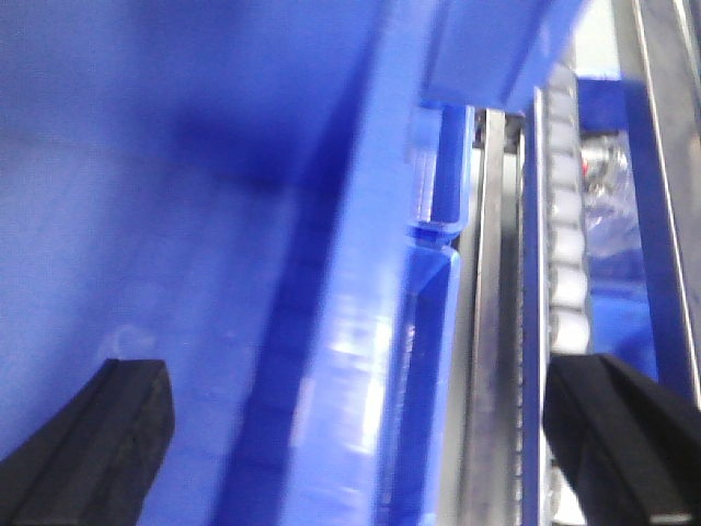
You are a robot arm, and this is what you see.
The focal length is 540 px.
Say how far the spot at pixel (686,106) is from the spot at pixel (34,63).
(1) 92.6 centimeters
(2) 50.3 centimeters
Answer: 2
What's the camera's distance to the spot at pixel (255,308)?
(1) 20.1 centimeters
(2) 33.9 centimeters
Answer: 2
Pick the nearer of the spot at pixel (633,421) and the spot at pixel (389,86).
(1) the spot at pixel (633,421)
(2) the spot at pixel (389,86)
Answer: 1
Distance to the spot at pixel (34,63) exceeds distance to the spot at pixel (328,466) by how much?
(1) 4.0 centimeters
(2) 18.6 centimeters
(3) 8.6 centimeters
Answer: 2
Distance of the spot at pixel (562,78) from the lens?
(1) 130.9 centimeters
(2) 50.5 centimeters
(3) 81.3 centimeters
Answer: 2
